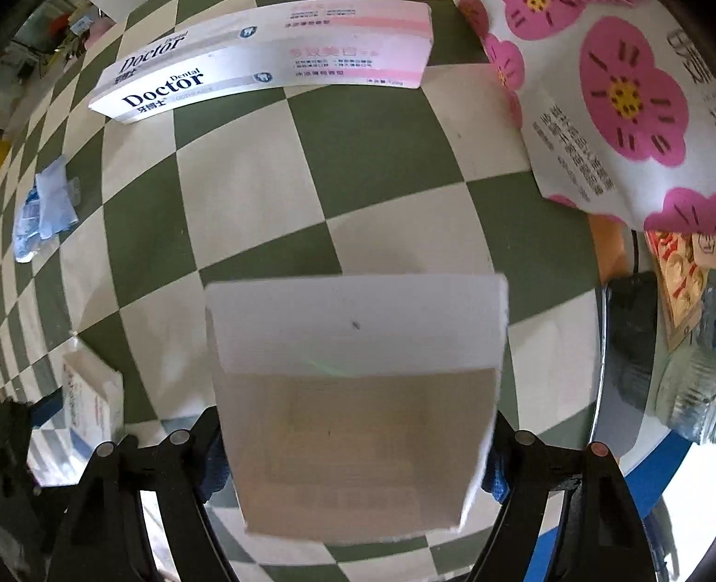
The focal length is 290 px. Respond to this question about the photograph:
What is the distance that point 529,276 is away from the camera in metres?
0.138

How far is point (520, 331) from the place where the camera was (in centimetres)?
13.9

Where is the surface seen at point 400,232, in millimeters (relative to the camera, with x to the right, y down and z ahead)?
(21, -29, 139)

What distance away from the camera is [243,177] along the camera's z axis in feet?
0.451

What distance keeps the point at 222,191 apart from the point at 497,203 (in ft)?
0.491

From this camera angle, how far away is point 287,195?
0.453 ft

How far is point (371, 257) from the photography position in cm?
13.9

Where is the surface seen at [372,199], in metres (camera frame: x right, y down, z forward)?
(0.007, -0.046, 0.139)

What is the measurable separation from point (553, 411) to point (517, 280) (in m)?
0.091

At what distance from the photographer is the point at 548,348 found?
5.48 inches

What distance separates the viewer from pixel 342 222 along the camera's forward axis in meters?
0.139

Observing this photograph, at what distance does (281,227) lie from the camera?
0.139 m

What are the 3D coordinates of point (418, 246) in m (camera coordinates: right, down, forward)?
(0.030, -0.022, 0.139)

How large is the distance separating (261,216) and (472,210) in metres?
0.109

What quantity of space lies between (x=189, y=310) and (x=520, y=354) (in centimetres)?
18.7

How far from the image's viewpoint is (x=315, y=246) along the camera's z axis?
0.459 ft

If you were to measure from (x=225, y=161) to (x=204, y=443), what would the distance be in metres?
0.141

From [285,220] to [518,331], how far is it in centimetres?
13.7
